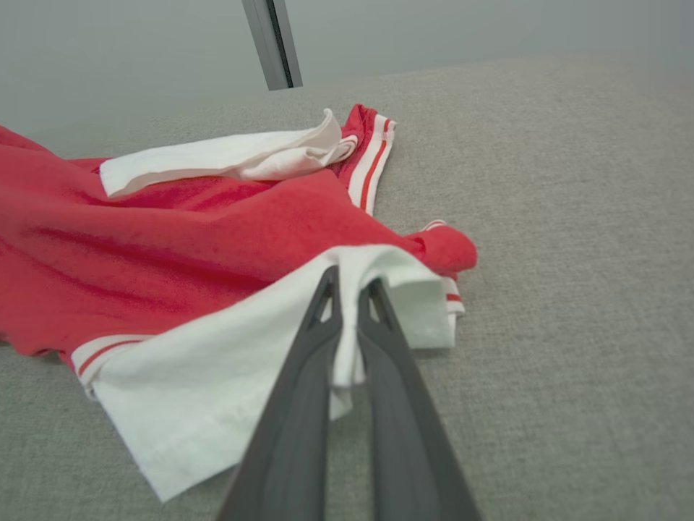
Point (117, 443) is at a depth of 139mm.
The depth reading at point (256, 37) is 587mm.
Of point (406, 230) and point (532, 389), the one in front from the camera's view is point (532, 389).
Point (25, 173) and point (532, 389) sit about 274mm from each other.
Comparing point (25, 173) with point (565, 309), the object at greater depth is point (25, 173).
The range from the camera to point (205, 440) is 113mm.
